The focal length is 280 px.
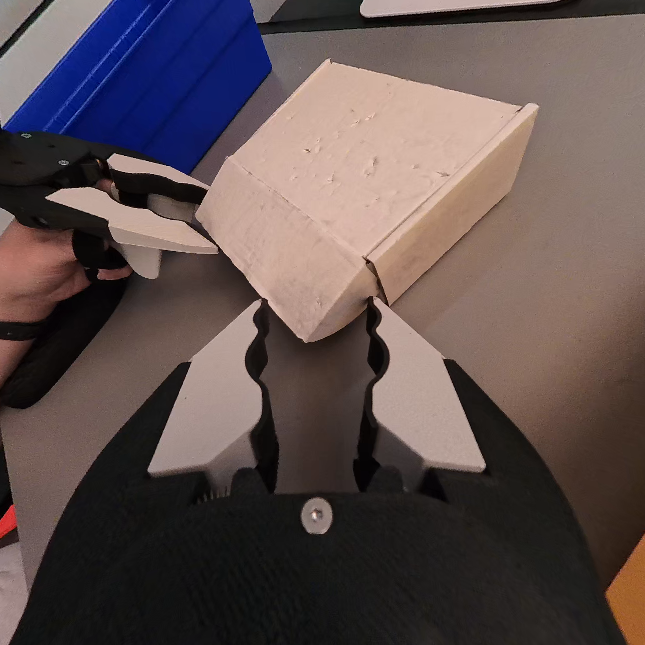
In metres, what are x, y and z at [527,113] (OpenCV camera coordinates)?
(0.094, -0.096, 0.127)

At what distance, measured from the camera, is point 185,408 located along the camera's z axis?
7.6cm

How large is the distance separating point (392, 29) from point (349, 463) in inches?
15.70

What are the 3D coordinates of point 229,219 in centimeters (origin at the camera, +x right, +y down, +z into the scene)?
(-6.3, -7.0, 18.9)

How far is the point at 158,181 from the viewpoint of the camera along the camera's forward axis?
21.6cm

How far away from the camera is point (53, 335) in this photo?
0.927 ft

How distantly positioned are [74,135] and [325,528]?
0.349 meters

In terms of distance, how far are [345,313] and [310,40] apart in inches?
15.17

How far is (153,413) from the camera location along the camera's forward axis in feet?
0.243

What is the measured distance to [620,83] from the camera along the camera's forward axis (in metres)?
0.172

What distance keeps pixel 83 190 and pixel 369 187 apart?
7.40 inches

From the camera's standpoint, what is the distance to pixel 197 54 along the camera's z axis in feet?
0.911

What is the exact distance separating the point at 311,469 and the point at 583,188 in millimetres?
224

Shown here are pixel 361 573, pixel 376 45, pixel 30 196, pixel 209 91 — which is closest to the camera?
pixel 361 573

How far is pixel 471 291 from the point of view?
161mm

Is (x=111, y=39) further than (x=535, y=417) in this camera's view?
Yes

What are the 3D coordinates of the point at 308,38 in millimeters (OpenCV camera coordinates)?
(-17, -346, 339)

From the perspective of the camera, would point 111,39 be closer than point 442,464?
No

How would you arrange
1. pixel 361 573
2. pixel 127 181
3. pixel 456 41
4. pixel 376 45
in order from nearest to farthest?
pixel 361 573, pixel 127 181, pixel 456 41, pixel 376 45

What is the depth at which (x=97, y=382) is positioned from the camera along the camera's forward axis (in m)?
0.258

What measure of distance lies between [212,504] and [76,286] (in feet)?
0.987

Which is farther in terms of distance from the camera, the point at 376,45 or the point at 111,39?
the point at 111,39

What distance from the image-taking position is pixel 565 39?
0.198 m
